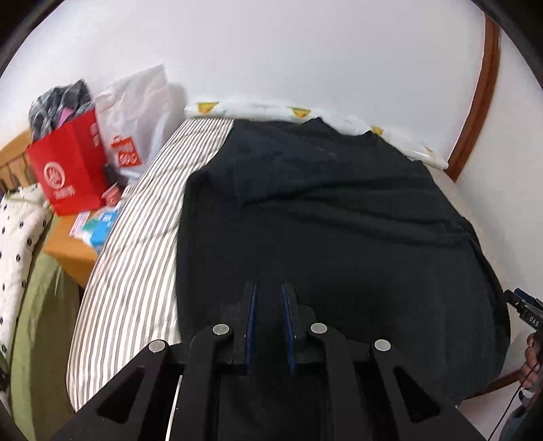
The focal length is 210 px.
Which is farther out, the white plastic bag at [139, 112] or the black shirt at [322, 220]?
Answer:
the white plastic bag
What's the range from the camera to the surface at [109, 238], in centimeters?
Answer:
approximately 20.9 cm
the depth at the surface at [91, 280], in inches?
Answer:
approximately 6.7 in
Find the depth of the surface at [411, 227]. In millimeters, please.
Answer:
approximately 262 mm
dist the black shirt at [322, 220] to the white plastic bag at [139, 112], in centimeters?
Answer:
approximately 48.3 cm
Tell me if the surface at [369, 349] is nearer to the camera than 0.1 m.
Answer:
yes
